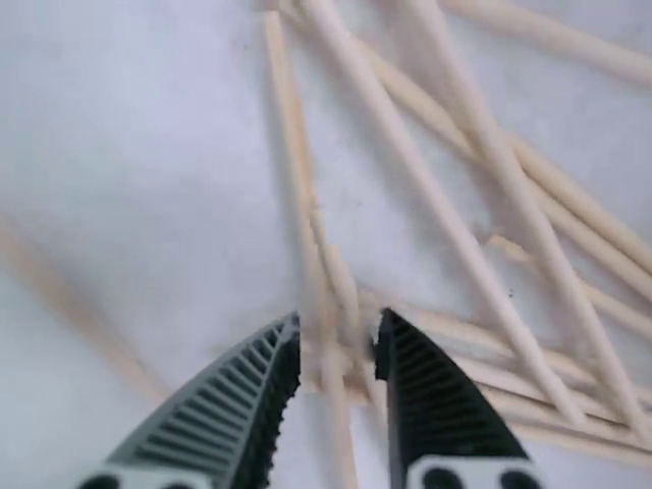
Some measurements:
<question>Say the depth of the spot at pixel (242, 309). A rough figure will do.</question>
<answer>Approximately 12 centimeters.</answer>
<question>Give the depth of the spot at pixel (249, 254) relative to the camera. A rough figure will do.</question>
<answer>It's about 11 centimeters away.</answer>
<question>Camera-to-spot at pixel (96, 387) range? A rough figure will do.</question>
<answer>About 13 centimeters.</answer>
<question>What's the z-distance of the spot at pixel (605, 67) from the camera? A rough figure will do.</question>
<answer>The depth is 9 centimeters.</answer>
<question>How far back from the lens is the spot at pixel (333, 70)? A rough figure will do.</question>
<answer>Roughly 9 centimeters.</answer>
